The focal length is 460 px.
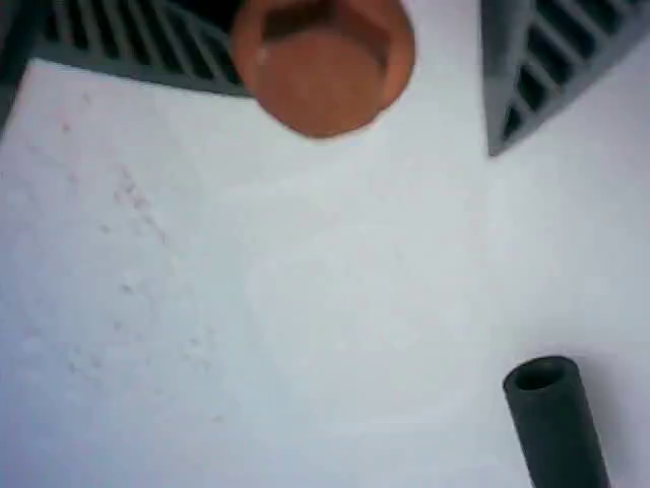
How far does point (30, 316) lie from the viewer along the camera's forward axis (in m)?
0.170

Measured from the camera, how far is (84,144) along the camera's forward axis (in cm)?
19.7

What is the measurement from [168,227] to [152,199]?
1.4 centimetres

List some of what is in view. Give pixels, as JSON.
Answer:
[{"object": "sleeve", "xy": [554, 421]}]

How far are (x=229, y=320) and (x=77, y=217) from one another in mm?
73

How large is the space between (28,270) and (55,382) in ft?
0.140

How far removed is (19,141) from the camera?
7.42 inches

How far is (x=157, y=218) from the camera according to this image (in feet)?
0.642

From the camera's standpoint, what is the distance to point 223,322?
0.624 feet

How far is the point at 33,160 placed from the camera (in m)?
0.188

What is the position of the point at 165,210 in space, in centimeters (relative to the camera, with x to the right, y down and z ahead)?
(-6.4, -1.2, 19.8)

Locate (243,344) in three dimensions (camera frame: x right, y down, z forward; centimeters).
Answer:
(-2.9, 4.3, 19.0)

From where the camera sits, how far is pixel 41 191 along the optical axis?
185mm

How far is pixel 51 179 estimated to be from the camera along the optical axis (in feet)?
0.615

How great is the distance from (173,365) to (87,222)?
0.219 feet
